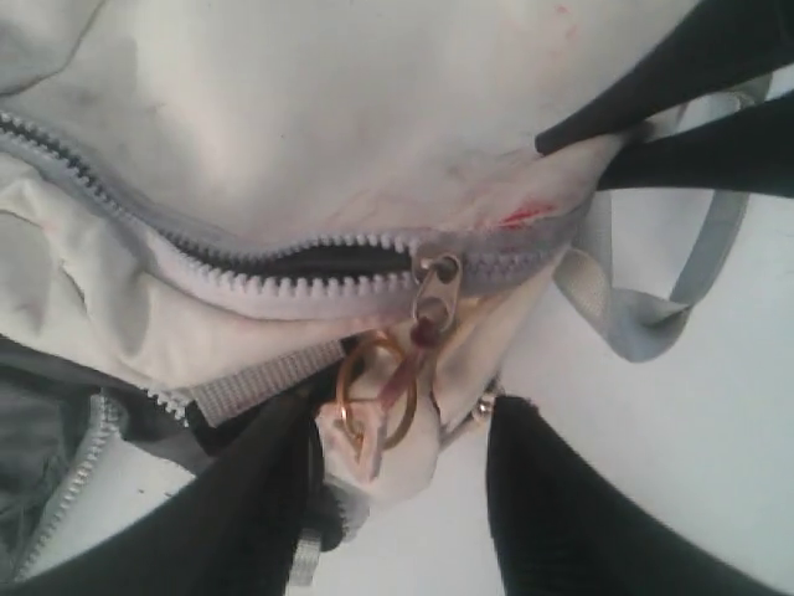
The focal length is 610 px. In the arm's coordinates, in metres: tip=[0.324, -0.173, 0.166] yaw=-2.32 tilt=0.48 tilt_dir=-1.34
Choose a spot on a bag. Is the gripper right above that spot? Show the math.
Bag: pixel (112, 267)
Where the gripper would land: (296, 349)
Gap right in the image ≈ -0.060 m
Gap up in the image ≈ 0.032 m
Image right, in the arm's axes = (cos(yaw), sin(yaw)) = (cos(-2.32), sin(-2.32)) = (-0.681, -0.732)
Image up, in the arm's axes = (-sin(yaw), cos(yaw)) = (0.732, -0.681)
Move = gap right × image right + gap up × image up = -0.060 × (-0.681, -0.732) + 0.032 × (0.732, -0.681) = (0.064, 0.022) m
Target = tip + move = (0.324, -0.173) + (0.064, 0.022) = (0.388, -0.151) m
Distance to move = √(0.064² + 0.022²) = 0.068 m
Lined up (within 0.02 m)? 0.068 ≥ 0.02, so no
